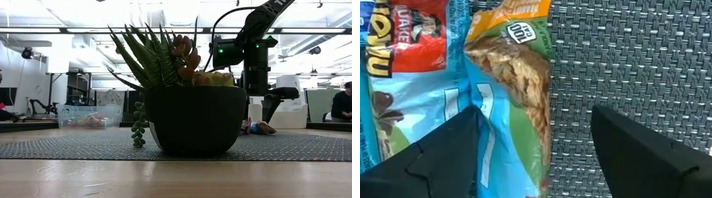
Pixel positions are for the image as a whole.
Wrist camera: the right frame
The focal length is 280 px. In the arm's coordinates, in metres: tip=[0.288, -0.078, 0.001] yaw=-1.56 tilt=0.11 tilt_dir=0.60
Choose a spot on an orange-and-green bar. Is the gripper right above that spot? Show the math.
Orange-and-green bar: at (512, 83)
Where the gripper would land: (541, 119)
Error right in the image: about -0.011 m
Error up in the image: about 0.018 m
Image right, in the arm's axes = (cos(yaw), sin(yaw)) = (cos(-1.56), sin(-1.56)) = (0.011, -1.000)
Image up, in the arm's axes = (-sin(yaw), cos(yaw)) = (1.000, 0.011)
Move = error right * image right + error up * image up = -0.011 * (0.011, -1.000) + 0.018 * (1.000, 0.011) = (0.018, 0.011) m
Goal = tip + move = (0.288, -0.078) + (0.018, 0.011) = (0.306, -0.067) m
Length of the move = sqrt(0.018^2 + 0.011^2) = 0.021 m
Lined up (within 0.02 m)? 0.021 >= 0.02, so no
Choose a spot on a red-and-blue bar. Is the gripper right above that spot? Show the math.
Red-and-blue bar: at (414, 40)
Where the gripper would land: (541, 119)
Error right in the image: about -0.045 m
Error up in the image: about 0.031 m
Image right, in the arm's axes = (cos(yaw), sin(yaw)) = (cos(-1.56), sin(-1.56)) = (0.011, -1.000)
Image up, in the arm's axes = (-sin(yaw), cos(yaw)) = (1.000, 0.011)
Move = error right * image right + error up * image up = -0.045 * (0.011, -1.000) + 0.031 * (1.000, 0.011) = (0.031, 0.045) m
Goal = tip + move = (0.288, -0.078) + (0.031, 0.045) = (0.319, -0.033) m
Length of the move = sqrt(0.031^2 + 0.045^2) = 0.055 m
Lined up (within 0.02 m)? 0.055 >= 0.02, so no
